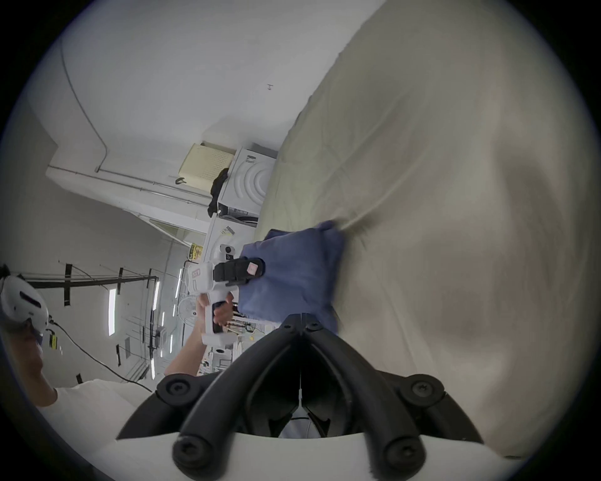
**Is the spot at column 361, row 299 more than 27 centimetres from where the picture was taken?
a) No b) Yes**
a) No

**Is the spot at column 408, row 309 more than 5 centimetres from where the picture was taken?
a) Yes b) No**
a) Yes

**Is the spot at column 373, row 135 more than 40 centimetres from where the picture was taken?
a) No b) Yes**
a) No

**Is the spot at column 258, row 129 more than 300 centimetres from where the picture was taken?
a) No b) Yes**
a) No

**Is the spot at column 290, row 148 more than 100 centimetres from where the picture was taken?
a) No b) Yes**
a) No

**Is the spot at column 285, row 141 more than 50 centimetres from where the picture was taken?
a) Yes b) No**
a) Yes

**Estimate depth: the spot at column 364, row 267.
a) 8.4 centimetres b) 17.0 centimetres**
b) 17.0 centimetres

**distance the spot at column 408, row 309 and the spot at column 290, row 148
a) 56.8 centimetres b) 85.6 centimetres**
b) 85.6 centimetres

